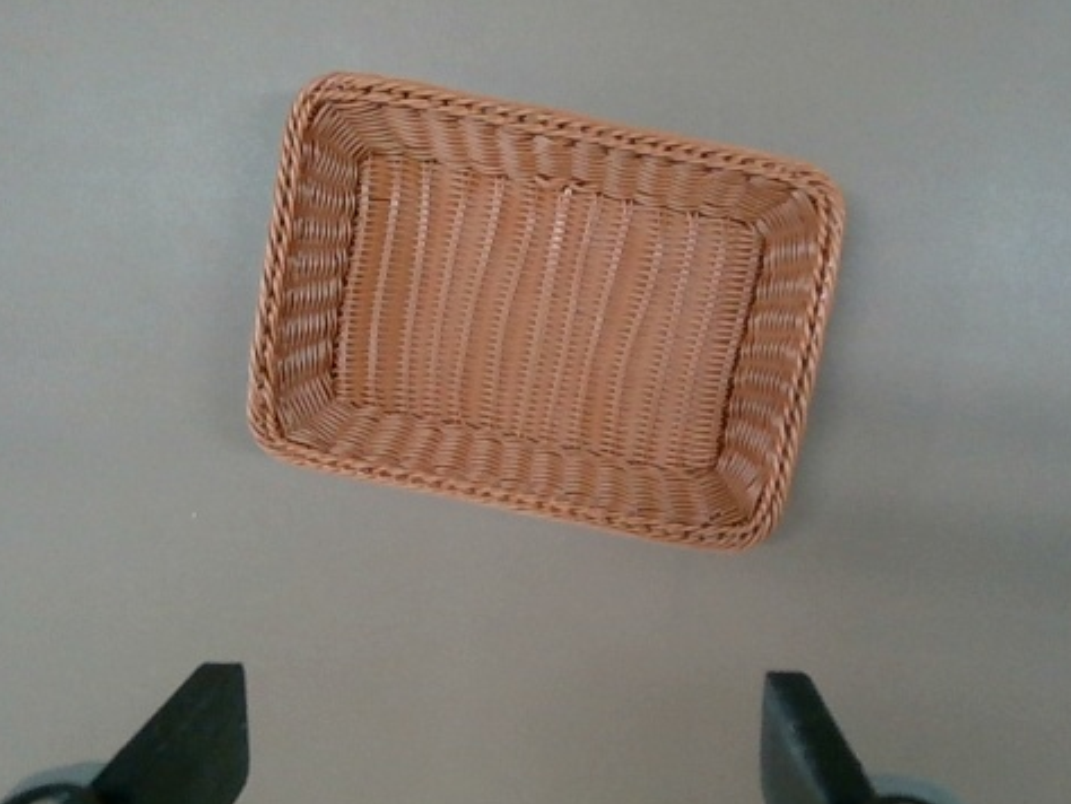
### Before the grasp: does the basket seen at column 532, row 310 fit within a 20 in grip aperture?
yes

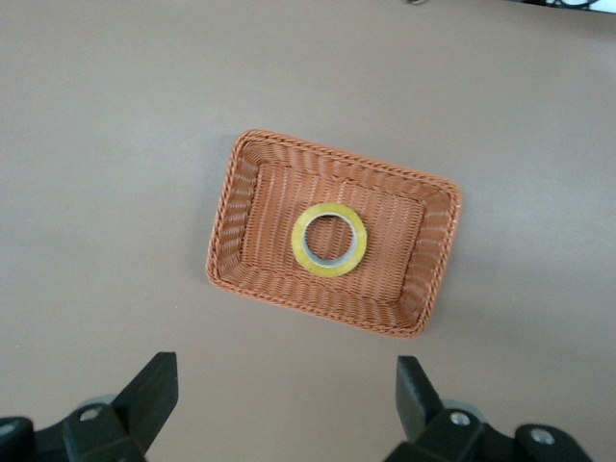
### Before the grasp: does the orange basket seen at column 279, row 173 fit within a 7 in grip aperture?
no

